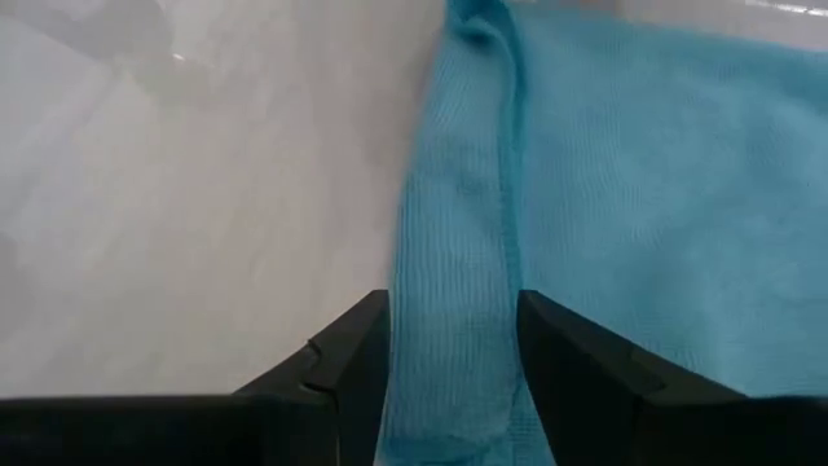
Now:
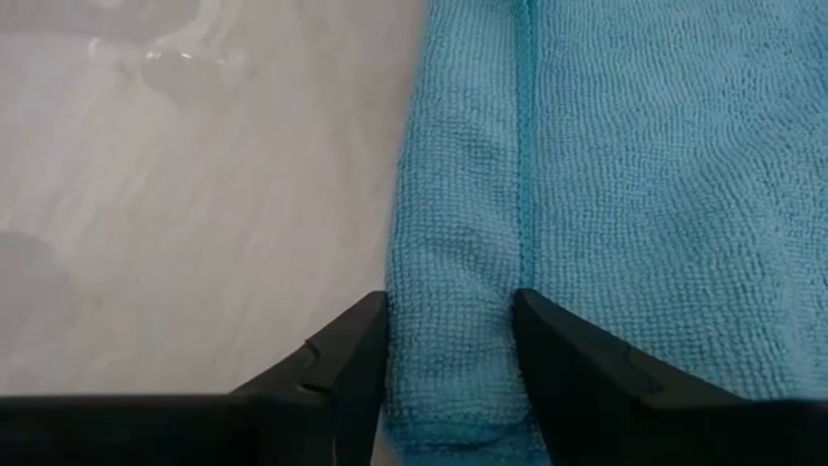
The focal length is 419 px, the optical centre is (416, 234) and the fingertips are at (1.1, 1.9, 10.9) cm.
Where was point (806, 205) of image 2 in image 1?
[737, 277]
